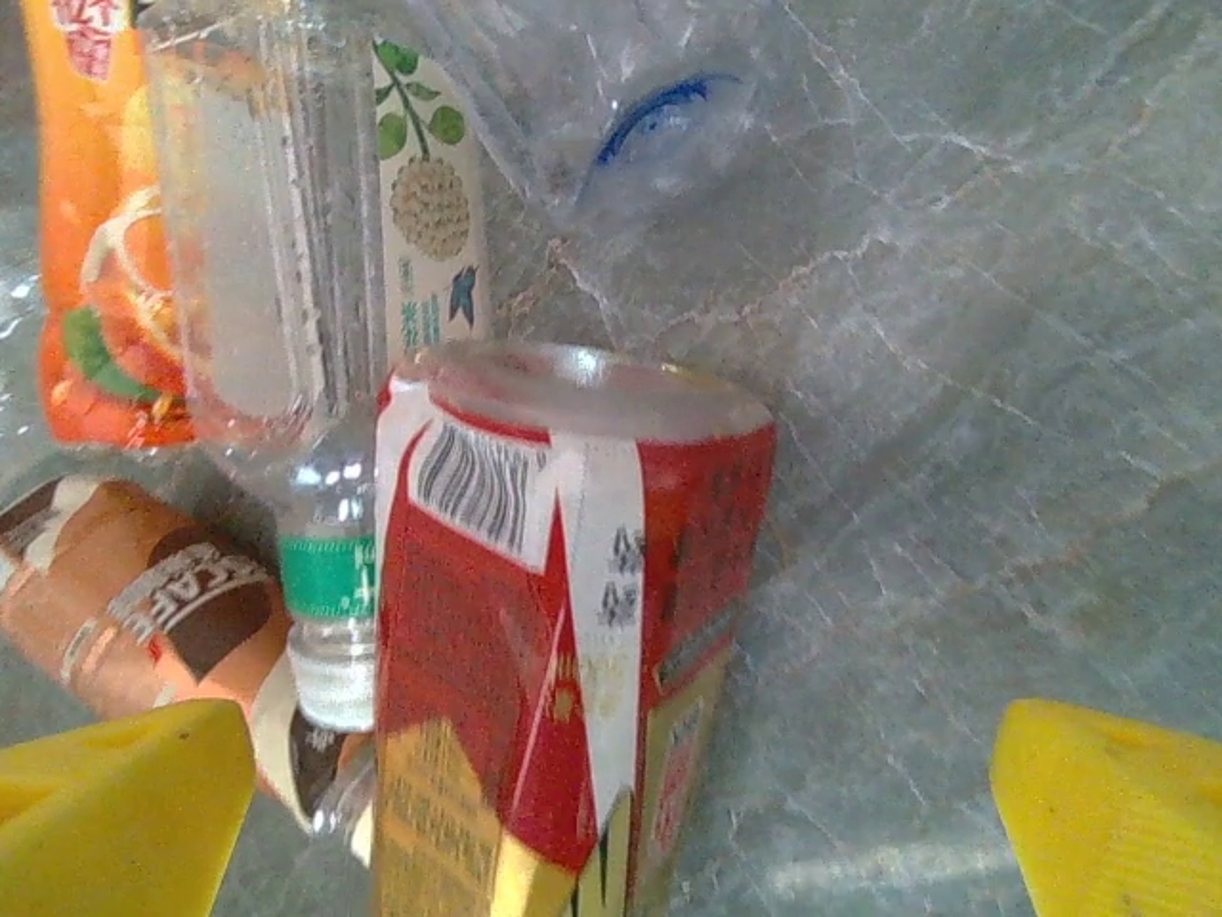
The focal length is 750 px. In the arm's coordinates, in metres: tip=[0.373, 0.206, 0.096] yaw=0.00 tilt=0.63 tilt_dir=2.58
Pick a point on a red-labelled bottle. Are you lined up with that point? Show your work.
Red-labelled bottle: pixel (556, 652)
Going straight down, the gripper lands at: (812, 573)
Offset right in the picture ~ -0.020 m
Offset up in the picture ~ 0.002 m
Picture right, in the arm's axes = (cos(yaw), sin(yaw)) = (cos(0.00), sin(0.00)) = (1.000, 0.000)
Picture up, in the arm's axes = (-sin(yaw), cos(yaw)) = (0.000, 1.000)
Move = offset right * picture right + offset up * picture up = -0.020 * (1.000, 0.000) + 0.002 * (0.000, 1.000) = (-0.020, 0.002) m
New position = tip + move = (0.373, 0.206) + (-0.020, 0.002) = (0.353, 0.208) m
Distance to move = sqrt((-0.020)**2 + 0.002**2) = 0.02010 m
Lined up (within 0.02 m)? 0.02010 >= 0.02, so no
